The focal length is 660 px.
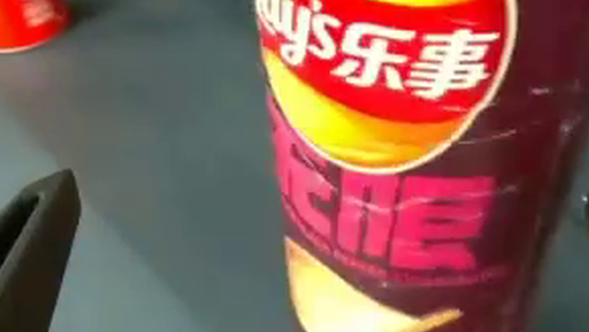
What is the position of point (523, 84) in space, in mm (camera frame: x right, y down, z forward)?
(32, -11, 96)

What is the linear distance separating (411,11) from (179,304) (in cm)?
20.3

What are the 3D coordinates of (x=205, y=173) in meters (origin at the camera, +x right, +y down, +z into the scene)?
(-0.043, 0.004, 0.324)

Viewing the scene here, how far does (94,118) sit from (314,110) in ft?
0.906

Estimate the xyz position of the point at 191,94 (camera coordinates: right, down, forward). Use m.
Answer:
(-0.057, -0.039, 0.375)

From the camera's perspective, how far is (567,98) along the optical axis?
0.102 metres

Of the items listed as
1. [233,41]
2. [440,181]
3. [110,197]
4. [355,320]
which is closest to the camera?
[440,181]

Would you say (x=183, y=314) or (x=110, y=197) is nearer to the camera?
(x=183, y=314)

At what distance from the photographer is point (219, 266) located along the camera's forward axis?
0.917 feet

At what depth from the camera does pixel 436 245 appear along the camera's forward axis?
0.404 ft

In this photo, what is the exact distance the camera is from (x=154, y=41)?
41.9cm

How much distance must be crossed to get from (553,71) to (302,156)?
45 millimetres

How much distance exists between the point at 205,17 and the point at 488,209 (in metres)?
0.352

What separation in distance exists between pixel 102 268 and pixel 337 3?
0.716 feet

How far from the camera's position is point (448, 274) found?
0.129 meters

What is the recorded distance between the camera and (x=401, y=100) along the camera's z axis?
99 millimetres

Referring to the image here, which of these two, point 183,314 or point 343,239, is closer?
point 343,239

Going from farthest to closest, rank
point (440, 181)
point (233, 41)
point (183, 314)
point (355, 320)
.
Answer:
point (233, 41) → point (183, 314) → point (355, 320) → point (440, 181)

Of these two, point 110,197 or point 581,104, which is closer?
point 581,104

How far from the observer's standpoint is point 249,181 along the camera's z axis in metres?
0.319

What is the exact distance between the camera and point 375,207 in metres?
0.119

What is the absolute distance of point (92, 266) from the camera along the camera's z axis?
0.282m

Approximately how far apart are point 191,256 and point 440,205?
0.186 meters
